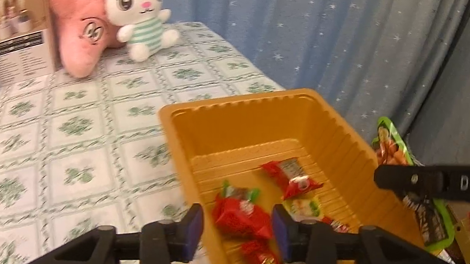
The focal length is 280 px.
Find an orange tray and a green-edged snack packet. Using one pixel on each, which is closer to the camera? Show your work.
Orange tray: pixel (218, 140), depth ~ 33.4 cm
Green-edged snack packet: pixel (228, 192), depth ~ 28.1 cm
Comparison: 28.1 < 33.4
Answer: green-edged snack packet
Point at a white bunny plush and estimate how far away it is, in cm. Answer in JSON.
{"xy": [132, 3], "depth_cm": 41.5}
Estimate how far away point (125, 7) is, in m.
0.410
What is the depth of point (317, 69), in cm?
98.7
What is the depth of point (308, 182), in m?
0.289
